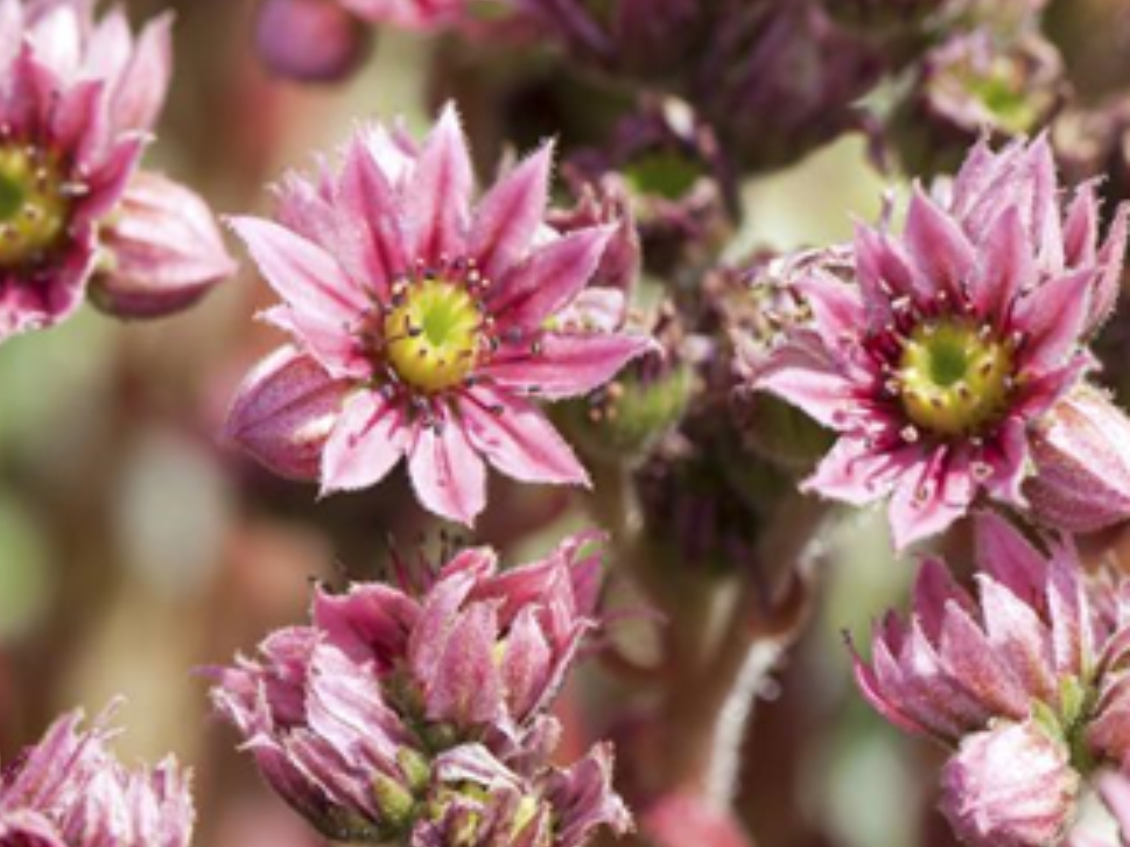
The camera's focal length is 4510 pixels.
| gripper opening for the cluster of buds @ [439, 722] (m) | 0.022 |
